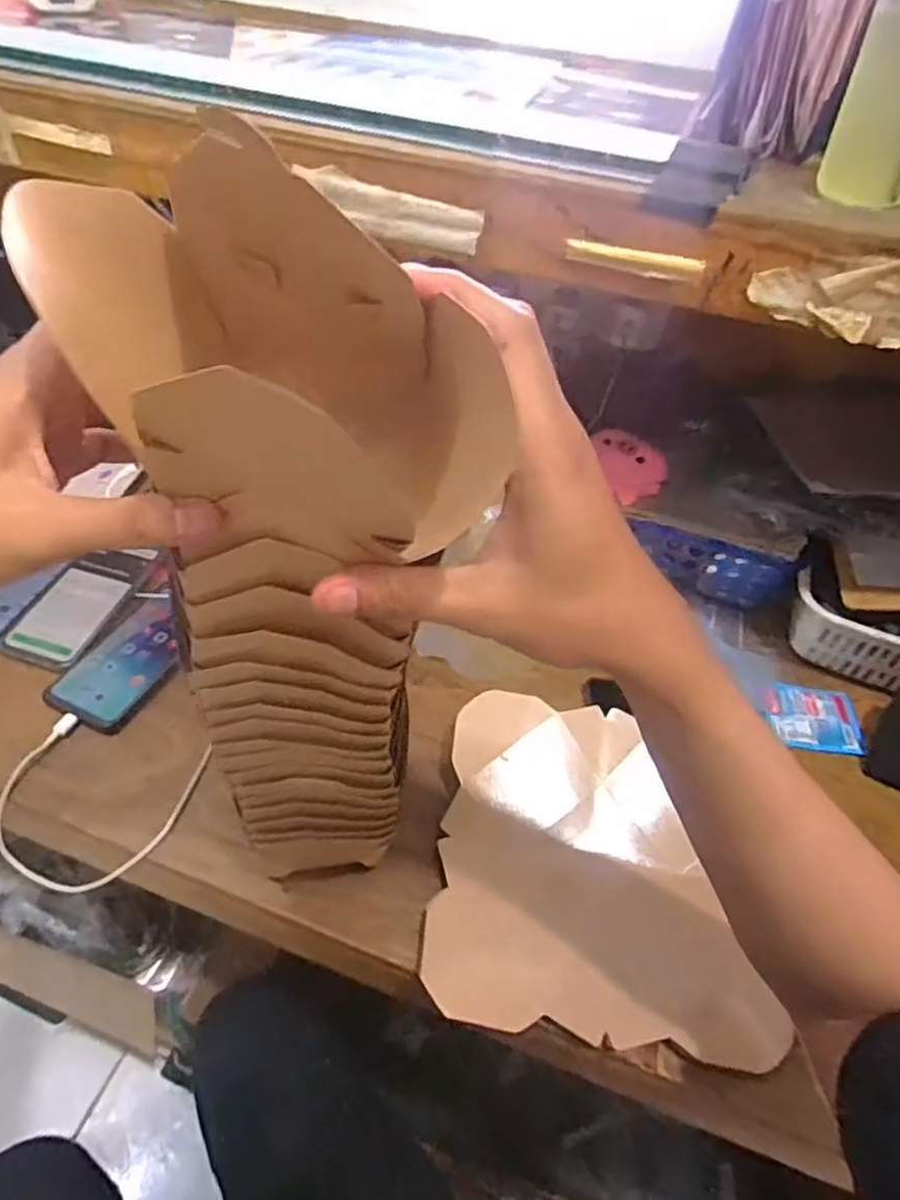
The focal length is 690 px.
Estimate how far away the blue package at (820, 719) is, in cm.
65.4
